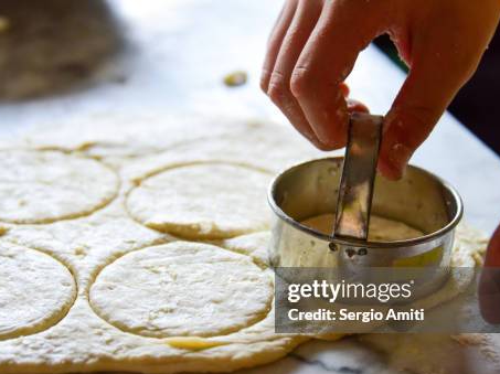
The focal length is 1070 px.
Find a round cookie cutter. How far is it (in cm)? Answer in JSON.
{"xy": [357, 209], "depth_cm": 43.2}
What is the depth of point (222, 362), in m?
0.420
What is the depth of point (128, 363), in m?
0.419
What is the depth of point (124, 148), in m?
0.569
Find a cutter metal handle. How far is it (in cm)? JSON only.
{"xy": [358, 177], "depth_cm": 42.9}
